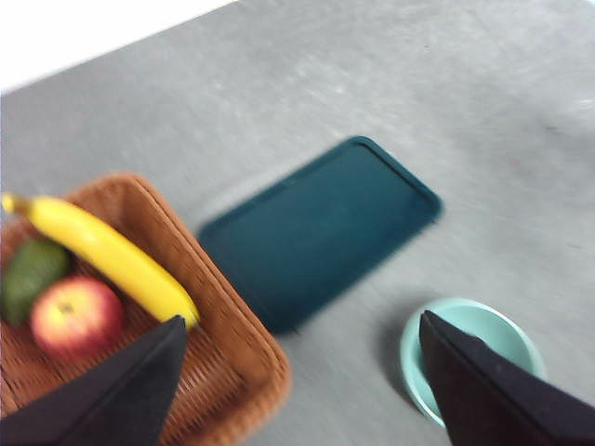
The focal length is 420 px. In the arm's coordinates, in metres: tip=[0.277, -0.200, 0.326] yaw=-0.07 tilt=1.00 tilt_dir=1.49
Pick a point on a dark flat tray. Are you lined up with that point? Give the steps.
Dark flat tray: pixel (321, 227)
Going straight down, the gripper lands: below the picture
Error right in the picture: about 0.022 m
Error up in the picture: about 0.241 m
Picture right, in the arm's axes = (cos(yaw), sin(yaw)) = (cos(-0.07), sin(-0.07)) = (0.998, -0.070)
Picture up, in the arm's axes = (-sin(yaw), cos(yaw)) = (0.070, 0.998)
Move = error right * picture right + error up * picture up = 0.022 * (0.998, -0.070) + 0.241 * (0.070, 0.998) = (0.039, 0.239) m
Target = tip + move = (0.277, -0.200) + (0.039, 0.239) = (0.316, 0.039) m
Length of the move = sqrt(0.039^2 + 0.239^2) = 0.242 m
Lined up (within 0.02 m)? 0.242 >= 0.02, so no
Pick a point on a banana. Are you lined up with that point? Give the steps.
Banana: pixel (112, 255)
Going straight down, the gripper lands: below the picture
Error right in the picture: about -0.179 m
Error up in the picture: about 0.163 m
Picture right, in the arm's axes = (cos(yaw), sin(yaw)) = (cos(-0.07), sin(-0.07)) = (0.998, -0.070)
Picture up, in the arm's axes = (-sin(yaw), cos(yaw)) = (0.070, 0.998)
Move = error right * picture right + error up * picture up = -0.179 * (0.998, -0.070) + 0.163 * (0.070, 0.998) = (-0.167, 0.175) m
Target = tip + move = (0.277, -0.200) + (-0.167, 0.175) = (0.110, -0.025) m
Length of the move = sqrt((-0.167)^2 + 0.175^2) = 0.242 m
Lined up (within 0.02 m)? 0.242 >= 0.02, so no
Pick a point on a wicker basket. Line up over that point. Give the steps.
Wicker basket: pixel (232, 372)
Going straight down, the gripper lands: below the picture
Error right in the picture: about -0.064 m
Error up in the picture: about 0.074 m
Picture right, in the arm's axes = (cos(yaw), sin(yaw)) = (cos(-0.07), sin(-0.07)) = (0.998, -0.070)
Picture up, in the arm's axes = (-sin(yaw), cos(yaw)) = (0.070, 0.998)
Move = error right * picture right + error up * picture up = -0.064 * (0.998, -0.070) + 0.074 * (0.070, 0.998) = (-0.059, 0.078) m
Target = tip + move = (0.277, -0.200) + (-0.059, 0.078) = (0.218, -0.122) m
Length of the move = sqrt((-0.059)^2 + 0.078^2) = 0.098 m
Lined up to begin with (within 0.02 m)? 0.098 >= 0.02, so no
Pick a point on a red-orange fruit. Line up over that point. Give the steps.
Red-orange fruit: pixel (76, 315)
Going straight down, the gripper lands: below the picture
Error right in the picture: about -0.184 m
Error up in the picture: about 0.096 m
Picture right, in the arm's axes = (cos(yaw), sin(yaw)) = (cos(-0.07), sin(-0.07)) = (0.998, -0.070)
Picture up, in the arm's axes = (-sin(yaw), cos(yaw)) = (0.070, 0.998)
Move = error right * picture right + error up * picture up = -0.184 * (0.998, -0.070) + 0.096 * (0.070, 0.998) = (-0.177, 0.109) m
Target = tip + move = (0.277, -0.200) + (-0.177, 0.109) = (0.100, -0.091) m
Length of the move = sqrt((-0.177)^2 + 0.109^2) = 0.208 m
Lined up to begin with (within 0.02 m)? 0.208 >= 0.02, so no
